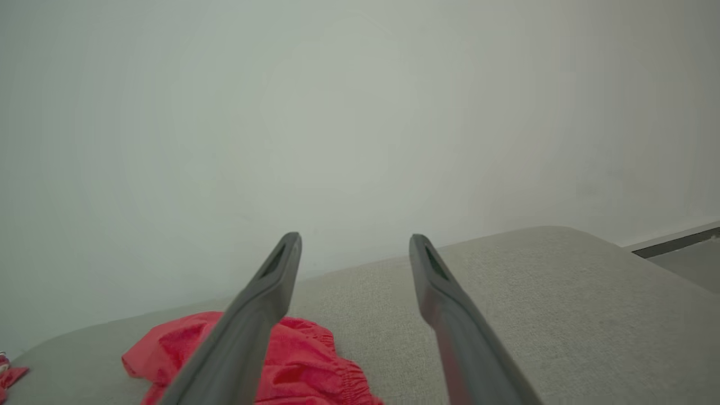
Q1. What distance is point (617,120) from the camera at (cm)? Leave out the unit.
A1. 62.8

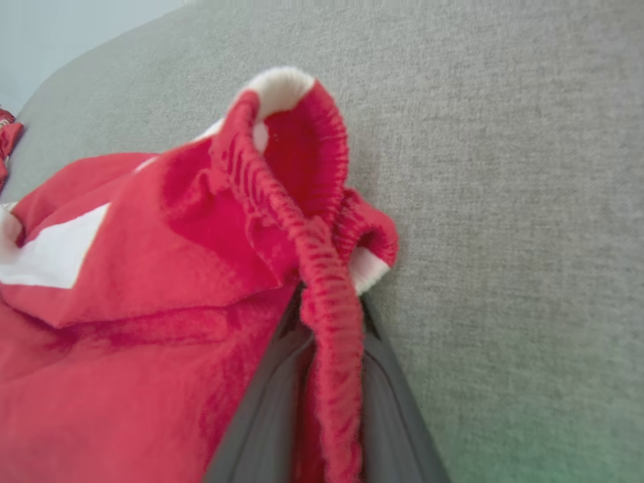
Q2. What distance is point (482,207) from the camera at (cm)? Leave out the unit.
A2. 9.2

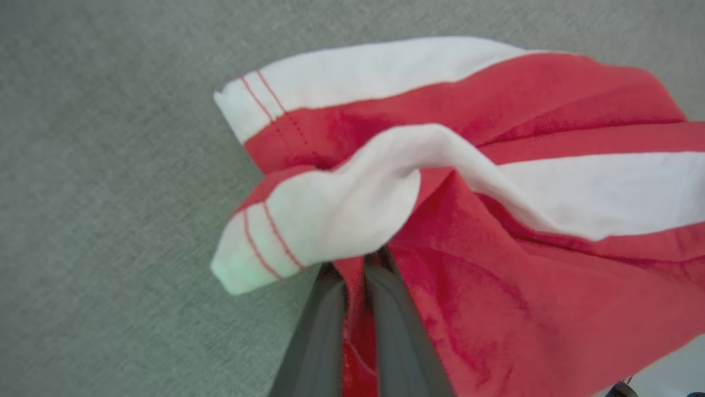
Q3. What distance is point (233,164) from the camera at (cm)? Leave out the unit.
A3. 8.9

